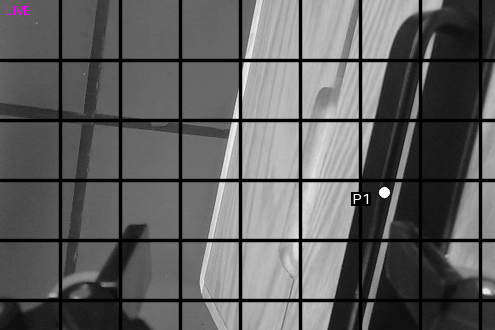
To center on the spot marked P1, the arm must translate right.
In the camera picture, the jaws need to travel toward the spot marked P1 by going up.
